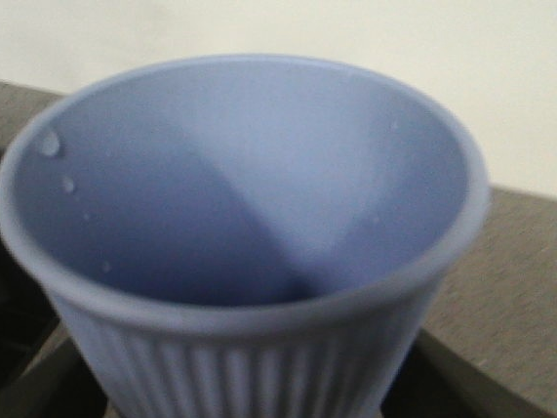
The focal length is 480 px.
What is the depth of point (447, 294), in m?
0.314
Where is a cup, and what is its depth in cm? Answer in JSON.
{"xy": [239, 227], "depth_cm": 15.0}
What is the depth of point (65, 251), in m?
0.103
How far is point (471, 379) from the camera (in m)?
0.084
